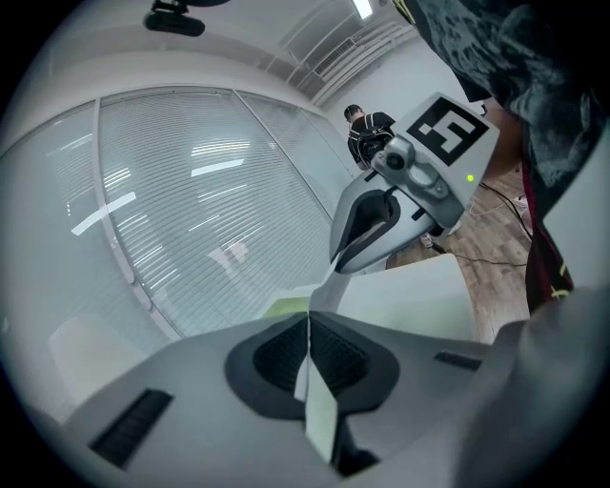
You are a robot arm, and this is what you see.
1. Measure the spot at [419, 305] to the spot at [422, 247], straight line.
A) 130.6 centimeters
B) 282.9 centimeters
A) 130.6 centimeters
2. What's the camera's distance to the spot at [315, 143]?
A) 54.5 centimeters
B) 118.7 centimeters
B) 118.7 centimeters
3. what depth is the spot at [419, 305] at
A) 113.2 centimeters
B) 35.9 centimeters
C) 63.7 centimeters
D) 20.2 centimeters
D) 20.2 centimeters
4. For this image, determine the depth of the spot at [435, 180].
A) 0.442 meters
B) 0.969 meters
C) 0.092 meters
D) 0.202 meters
C) 0.092 meters
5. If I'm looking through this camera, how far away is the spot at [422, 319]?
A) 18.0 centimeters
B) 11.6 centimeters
A) 18.0 centimeters
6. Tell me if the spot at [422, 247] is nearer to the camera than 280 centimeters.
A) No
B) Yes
B) Yes
